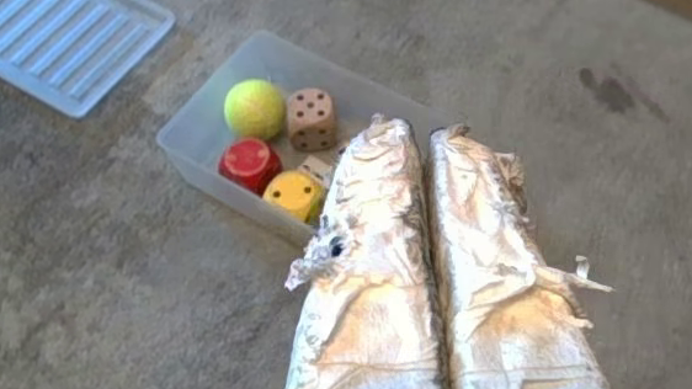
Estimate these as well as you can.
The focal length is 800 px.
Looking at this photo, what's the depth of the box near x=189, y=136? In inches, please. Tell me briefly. Depth: 34.6 inches.
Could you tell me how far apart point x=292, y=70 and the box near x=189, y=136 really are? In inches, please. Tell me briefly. approx 5.4 inches
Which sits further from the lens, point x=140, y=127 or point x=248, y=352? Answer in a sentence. It's point x=140, y=127.
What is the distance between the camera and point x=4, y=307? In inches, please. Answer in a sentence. Its depth is about 30.7 inches.
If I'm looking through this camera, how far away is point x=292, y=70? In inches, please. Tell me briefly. Around 33.7 inches.
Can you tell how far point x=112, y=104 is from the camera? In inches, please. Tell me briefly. Somewhere near 35.7 inches.
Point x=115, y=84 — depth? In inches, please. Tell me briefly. Approximately 36.3 inches.
